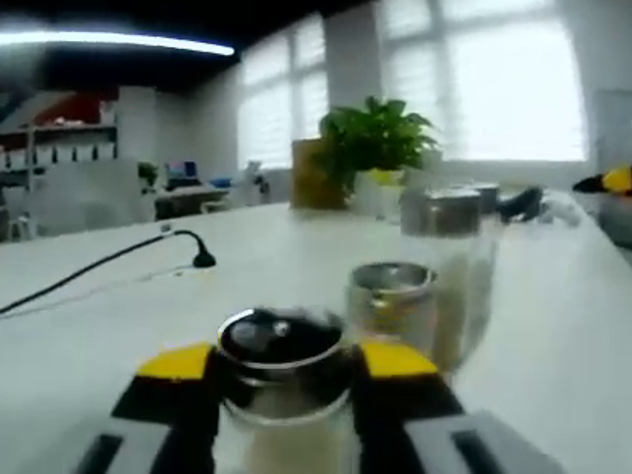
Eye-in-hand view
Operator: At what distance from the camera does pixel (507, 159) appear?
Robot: Roughly 2.01m.
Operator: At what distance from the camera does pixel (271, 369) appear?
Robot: Roughly 0.09m.
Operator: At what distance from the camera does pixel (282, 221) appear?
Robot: Roughly 0.88m.
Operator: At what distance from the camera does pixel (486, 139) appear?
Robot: Roughly 2.10m.
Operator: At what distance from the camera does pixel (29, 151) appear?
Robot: Roughly 3.01m.
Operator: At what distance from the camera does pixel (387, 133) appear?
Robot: Roughly 0.90m.
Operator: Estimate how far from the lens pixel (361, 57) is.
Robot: Roughly 2.69m.
